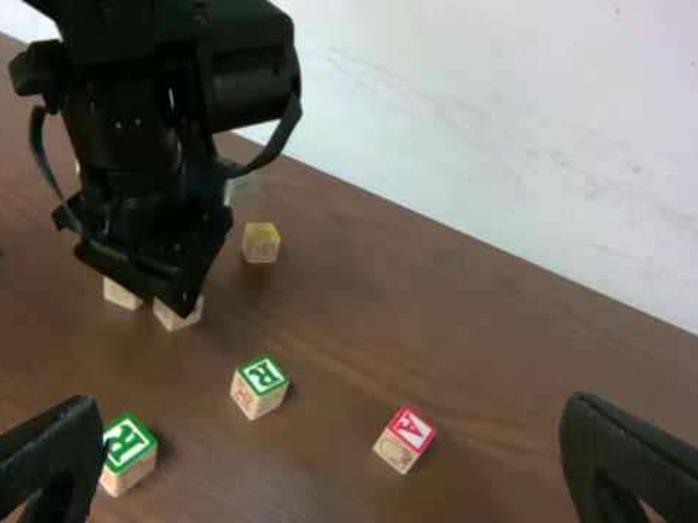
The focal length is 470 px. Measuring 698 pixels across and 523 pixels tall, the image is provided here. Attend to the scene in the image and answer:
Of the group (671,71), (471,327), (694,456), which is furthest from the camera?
(671,71)

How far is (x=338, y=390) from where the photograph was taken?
394 millimetres

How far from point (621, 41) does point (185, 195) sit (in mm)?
531

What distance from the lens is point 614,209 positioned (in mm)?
636

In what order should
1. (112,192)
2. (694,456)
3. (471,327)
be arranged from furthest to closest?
(471,327)
(112,192)
(694,456)

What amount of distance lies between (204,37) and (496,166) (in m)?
0.500

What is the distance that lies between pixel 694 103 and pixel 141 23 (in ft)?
2.009

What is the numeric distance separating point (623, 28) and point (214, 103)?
1.687 ft

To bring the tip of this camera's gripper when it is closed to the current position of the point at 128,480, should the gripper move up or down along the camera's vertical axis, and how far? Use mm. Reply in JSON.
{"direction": "down", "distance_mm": 98}

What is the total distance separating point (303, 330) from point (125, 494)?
0.644 ft

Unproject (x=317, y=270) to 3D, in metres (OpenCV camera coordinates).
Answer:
(-0.034, 0.010, 0.510)

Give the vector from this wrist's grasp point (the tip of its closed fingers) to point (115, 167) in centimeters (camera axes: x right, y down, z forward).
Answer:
(-11.8, -8.4, 14.6)

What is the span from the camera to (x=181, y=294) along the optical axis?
29.4 centimetres

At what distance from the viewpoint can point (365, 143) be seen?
67.7 cm

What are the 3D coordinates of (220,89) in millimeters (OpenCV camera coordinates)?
(-68, -91, 244)

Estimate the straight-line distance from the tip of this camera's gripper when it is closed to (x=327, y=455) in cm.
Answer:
27.3

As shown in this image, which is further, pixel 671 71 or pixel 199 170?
pixel 671 71

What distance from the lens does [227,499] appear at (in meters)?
0.298

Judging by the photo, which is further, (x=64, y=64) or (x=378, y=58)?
(x=378, y=58)

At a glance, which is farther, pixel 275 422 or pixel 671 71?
pixel 671 71

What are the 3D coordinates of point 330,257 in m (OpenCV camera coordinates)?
(-0.021, -0.004, 0.533)

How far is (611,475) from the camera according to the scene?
0.079 metres

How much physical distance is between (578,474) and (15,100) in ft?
2.401

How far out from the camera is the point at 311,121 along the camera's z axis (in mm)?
682

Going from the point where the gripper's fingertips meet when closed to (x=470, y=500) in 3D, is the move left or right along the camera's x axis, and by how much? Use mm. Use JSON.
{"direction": "right", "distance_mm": 95}

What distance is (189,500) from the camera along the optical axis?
0.951 feet

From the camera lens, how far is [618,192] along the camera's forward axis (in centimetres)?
62.6
